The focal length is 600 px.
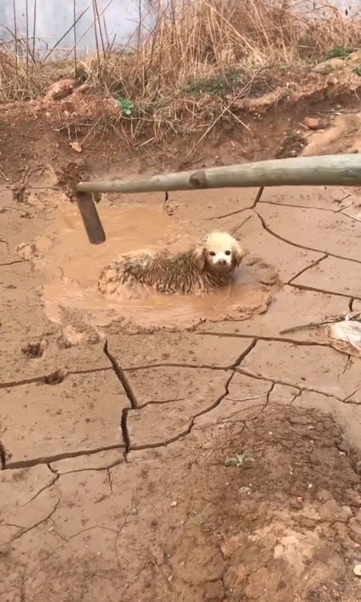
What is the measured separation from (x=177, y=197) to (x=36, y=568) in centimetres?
384

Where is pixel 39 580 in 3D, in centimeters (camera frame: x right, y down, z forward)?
(-56, 112, 242)

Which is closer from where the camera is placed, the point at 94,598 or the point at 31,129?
the point at 94,598

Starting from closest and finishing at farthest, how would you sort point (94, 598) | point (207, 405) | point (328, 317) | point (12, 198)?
point (94, 598) < point (207, 405) < point (328, 317) < point (12, 198)

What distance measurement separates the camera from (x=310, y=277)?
14.6 feet

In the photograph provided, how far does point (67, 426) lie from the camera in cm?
319

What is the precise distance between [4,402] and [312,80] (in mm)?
4834

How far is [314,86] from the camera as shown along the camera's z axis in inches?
251

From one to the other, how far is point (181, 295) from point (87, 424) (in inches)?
57.5

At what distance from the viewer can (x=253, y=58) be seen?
660 cm

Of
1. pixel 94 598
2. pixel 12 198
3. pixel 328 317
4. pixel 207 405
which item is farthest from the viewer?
pixel 12 198

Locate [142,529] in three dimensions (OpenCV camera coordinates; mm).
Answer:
(-164, 986, 2604)

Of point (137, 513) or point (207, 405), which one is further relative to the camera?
point (207, 405)

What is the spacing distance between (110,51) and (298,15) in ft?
7.19

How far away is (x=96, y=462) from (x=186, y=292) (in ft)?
5.65

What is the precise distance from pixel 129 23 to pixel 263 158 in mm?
2319

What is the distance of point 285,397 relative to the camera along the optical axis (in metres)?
3.33

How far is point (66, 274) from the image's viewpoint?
4586 mm

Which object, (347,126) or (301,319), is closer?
(301,319)

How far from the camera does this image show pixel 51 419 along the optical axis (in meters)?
3.23

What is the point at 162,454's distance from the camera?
9.84ft

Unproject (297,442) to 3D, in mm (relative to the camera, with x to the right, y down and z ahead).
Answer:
(560, 680, 2895)

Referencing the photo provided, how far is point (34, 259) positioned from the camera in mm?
4766
